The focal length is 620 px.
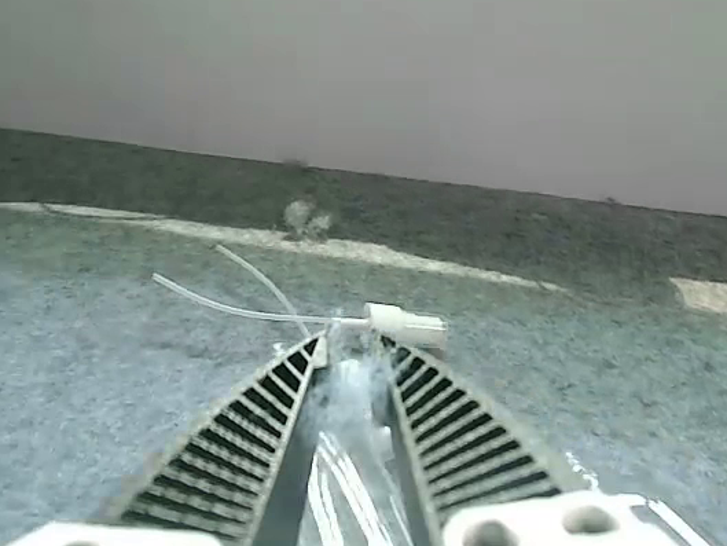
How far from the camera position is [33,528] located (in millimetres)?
217

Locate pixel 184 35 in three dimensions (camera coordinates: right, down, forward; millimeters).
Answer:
(-120, -160, 414)

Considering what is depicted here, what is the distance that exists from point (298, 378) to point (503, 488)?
0.048 metres

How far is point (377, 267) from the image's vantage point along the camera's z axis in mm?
371

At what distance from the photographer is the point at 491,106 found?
44.2cm

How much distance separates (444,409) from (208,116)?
383 millimetres

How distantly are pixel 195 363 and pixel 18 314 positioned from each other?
91mm

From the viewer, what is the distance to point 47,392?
0.265m

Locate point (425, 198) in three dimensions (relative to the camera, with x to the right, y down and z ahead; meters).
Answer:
(0.045, -0.054, 0.448)

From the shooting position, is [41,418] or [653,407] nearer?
[41,418]

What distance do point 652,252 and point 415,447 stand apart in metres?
0.382

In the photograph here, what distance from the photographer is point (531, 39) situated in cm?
41.5

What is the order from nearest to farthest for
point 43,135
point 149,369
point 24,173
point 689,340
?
1. point 149,369
2. point 689,340
3. point 24,173
4. point 43,135

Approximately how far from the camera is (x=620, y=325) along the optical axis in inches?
14.07

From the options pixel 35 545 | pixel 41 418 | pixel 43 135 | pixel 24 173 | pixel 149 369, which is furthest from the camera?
pixel 43 135

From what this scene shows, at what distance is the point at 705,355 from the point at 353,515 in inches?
9.12

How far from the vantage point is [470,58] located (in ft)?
1.386

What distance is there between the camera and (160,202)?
1.299 ft

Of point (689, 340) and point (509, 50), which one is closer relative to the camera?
point (689, 340)

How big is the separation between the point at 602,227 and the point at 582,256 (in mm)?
50

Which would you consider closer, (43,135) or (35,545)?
(35,545)

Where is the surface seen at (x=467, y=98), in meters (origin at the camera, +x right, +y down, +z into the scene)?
(0.075, -0.125, 0.439)

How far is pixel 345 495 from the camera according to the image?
0.228 metres
